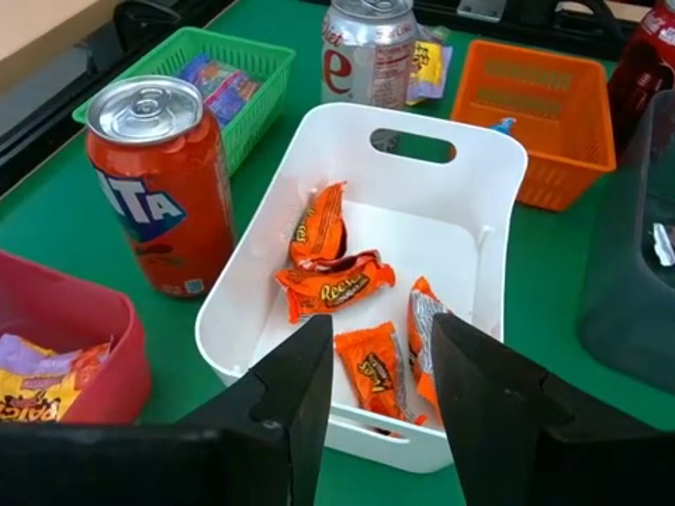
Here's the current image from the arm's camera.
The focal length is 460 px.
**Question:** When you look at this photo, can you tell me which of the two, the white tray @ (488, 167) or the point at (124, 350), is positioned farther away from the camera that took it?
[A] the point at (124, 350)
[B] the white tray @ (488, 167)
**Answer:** B

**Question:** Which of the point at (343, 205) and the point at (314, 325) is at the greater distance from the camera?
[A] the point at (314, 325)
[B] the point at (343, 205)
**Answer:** B

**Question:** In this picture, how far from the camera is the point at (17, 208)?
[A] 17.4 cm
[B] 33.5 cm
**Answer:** B

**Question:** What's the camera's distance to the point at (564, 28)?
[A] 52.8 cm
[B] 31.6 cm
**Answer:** A

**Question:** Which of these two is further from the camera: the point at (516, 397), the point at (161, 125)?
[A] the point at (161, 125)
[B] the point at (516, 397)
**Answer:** A

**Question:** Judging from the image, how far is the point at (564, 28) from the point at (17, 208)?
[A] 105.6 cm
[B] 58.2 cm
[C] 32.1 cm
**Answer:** B

